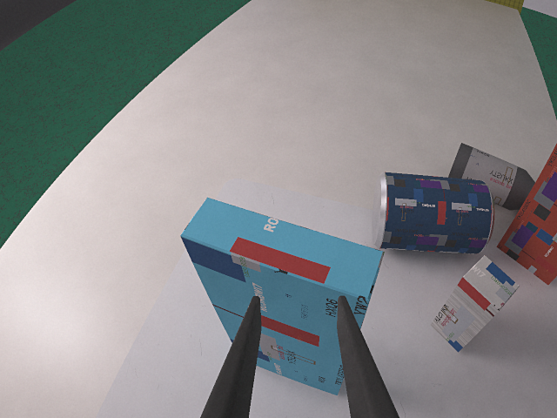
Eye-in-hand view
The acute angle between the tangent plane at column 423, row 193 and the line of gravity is 79 deg.
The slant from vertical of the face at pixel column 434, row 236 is 17 deg.
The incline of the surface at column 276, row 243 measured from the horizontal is 0 deg.
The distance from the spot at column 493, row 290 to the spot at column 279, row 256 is 7 inches.
